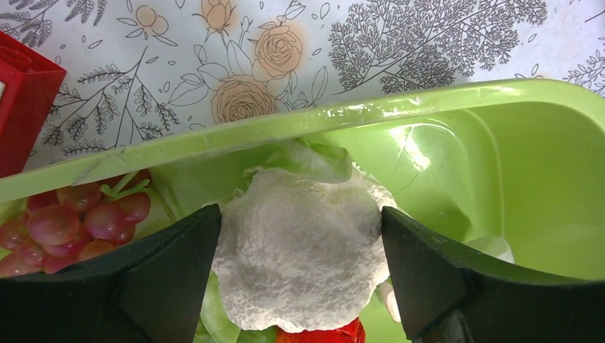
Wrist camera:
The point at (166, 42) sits 0.171 metres from the camera.
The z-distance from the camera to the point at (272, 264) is 0.132 metres.
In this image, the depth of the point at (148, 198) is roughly 0.184 metres.
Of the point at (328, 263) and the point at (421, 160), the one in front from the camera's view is the point at (328, 263).
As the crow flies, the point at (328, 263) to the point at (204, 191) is 0.106 metres.
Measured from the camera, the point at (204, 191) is 0.202 metres away.
